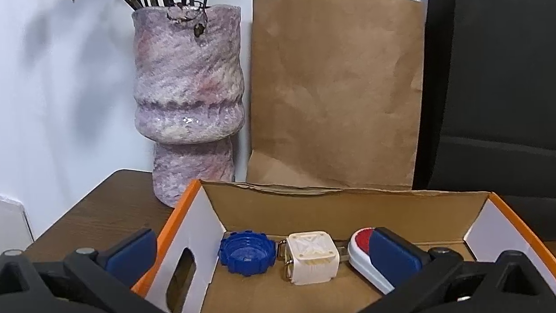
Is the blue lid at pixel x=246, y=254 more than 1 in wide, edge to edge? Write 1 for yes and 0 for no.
1

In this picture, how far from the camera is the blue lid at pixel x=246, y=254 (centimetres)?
29.6 cm or so.

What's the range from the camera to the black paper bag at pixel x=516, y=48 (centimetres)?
Estimated at 26.7 cm.

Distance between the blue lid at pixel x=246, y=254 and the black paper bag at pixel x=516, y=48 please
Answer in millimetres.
Roughly 351 mm.

